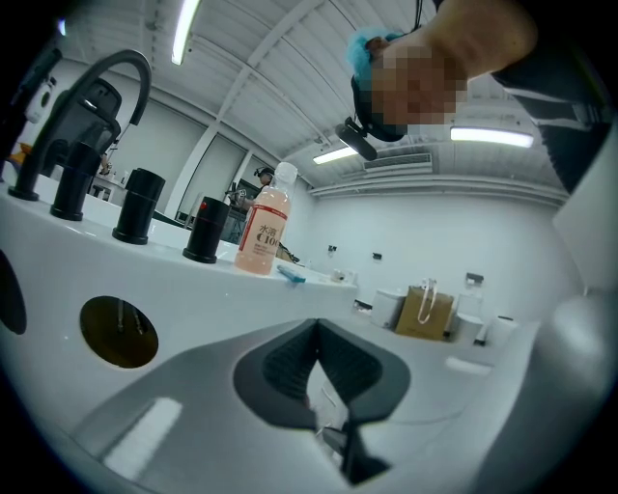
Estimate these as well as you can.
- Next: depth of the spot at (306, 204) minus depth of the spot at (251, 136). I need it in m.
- Approximately 1.49 meters.
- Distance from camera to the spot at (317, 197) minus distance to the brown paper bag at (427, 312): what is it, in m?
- About 2.83 meters further away.
